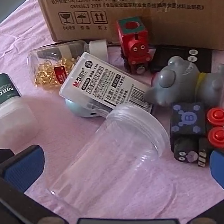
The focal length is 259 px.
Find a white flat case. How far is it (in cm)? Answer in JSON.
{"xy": [102, 82], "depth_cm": 24.1}
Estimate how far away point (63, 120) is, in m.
0.262
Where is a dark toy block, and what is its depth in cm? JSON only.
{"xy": [189, 132], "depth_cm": 19.9}
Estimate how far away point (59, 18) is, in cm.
33.4
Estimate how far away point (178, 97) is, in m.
0.226
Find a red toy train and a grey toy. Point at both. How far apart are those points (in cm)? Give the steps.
Red toy train: pixel (133, 46), depth ≈ 27.0 cm
Grey toy: pixel (185, 82), depth ≈ 22.6 cm
Offset across the image ≈ 6.0 cm
Depth offset = 27.0 - 22.6 = 4.4 cm
Straight-line distance = sqrt(offset across the image^2 + depth offset^2) = sqrt(6.0^2 + 4.4^2) = 7.4 cm
